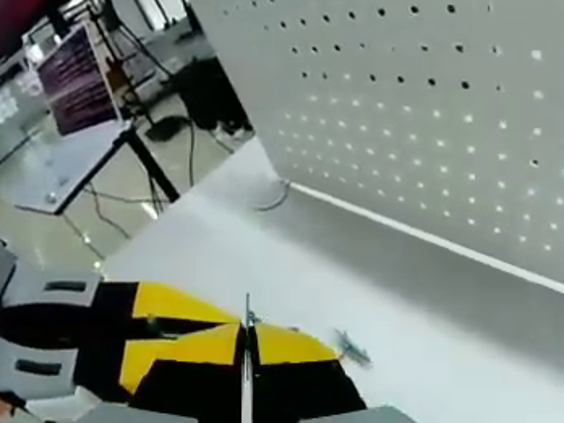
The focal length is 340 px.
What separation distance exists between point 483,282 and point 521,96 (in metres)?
0.179

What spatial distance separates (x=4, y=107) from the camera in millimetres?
4056

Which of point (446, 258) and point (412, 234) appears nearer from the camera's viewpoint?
point (446, 258)

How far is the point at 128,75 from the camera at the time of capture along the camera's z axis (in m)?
4.146

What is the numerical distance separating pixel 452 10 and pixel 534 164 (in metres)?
0.115

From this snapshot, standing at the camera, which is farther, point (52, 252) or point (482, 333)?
point (52, 252)

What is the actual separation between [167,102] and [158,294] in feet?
13.768

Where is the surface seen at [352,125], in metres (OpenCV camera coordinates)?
(0.066, -0.077, 0.304)

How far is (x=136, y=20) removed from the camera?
4727 mm

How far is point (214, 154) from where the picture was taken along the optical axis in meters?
2.448

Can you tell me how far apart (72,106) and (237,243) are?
59.9 centimetres

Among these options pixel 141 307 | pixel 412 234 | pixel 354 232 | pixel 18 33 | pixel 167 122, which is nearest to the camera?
pixel 141 307

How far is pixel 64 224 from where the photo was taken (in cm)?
268.2

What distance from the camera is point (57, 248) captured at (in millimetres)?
2427

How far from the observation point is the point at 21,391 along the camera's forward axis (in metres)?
0.098

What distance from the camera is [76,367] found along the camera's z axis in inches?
4.37

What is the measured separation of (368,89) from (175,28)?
195.09 inches

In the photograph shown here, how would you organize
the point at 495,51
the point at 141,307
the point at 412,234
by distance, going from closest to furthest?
the point at 141,307
the point at 495,51
the point at 412,234

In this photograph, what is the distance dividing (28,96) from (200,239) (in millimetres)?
5767

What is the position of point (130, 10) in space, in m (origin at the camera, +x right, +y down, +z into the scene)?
(-2.509, -3.335, 4.612)

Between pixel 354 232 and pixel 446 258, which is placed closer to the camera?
pixel 446 258

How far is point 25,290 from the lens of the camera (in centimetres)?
13.7

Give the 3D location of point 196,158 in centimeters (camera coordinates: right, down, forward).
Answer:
(-64.6, -40.2, 253.1)
